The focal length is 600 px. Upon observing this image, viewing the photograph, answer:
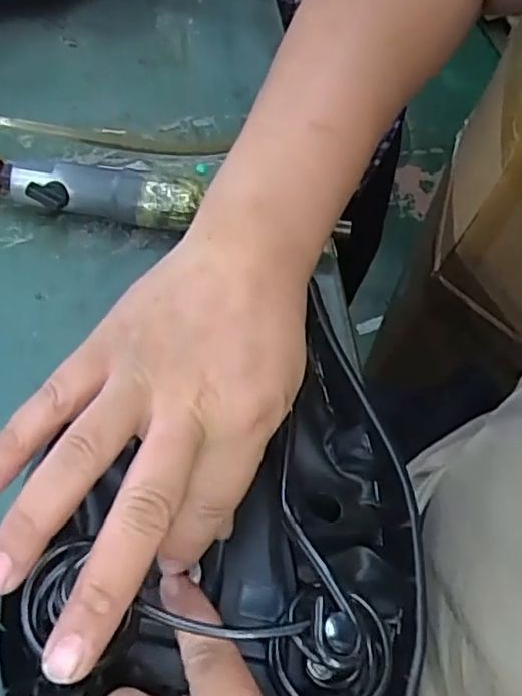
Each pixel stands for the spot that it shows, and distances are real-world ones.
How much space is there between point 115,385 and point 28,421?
38 mm

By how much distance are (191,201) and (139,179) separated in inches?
1.68

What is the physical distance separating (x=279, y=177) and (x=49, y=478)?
15.7 cm

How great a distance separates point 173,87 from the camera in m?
0.523

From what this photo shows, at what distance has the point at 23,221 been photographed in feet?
1.447

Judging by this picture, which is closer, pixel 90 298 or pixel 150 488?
pixel 150 488

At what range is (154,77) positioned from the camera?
528mm

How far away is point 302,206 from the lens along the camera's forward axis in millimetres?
270

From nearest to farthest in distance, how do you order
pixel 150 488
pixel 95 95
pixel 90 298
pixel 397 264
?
pixel 150 488 → pixel 90 298 → pixel 95 95 → pixel 397 264

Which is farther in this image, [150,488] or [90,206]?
[90,206]

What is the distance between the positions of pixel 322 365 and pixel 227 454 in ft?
0.425

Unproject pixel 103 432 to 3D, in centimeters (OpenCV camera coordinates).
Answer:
(-5.7, 3.0, 21.8)

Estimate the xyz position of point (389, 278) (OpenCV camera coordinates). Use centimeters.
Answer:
(28.1, -15.7, 133.4)

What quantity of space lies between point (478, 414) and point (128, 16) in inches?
19.72

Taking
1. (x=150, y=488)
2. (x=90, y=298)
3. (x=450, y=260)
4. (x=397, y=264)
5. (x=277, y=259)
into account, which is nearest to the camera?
(x=150, y=488)

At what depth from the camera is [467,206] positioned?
0.645m

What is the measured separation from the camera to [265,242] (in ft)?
0.865

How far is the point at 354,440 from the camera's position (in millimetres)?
329

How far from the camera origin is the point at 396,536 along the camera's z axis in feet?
0.981

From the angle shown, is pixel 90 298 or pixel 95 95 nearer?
pixel 90 298

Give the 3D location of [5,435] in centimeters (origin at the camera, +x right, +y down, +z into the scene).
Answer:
(-10.0, 3.4, 23.5)

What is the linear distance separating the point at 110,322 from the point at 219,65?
1.279ft

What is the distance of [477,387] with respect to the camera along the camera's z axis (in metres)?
0.531
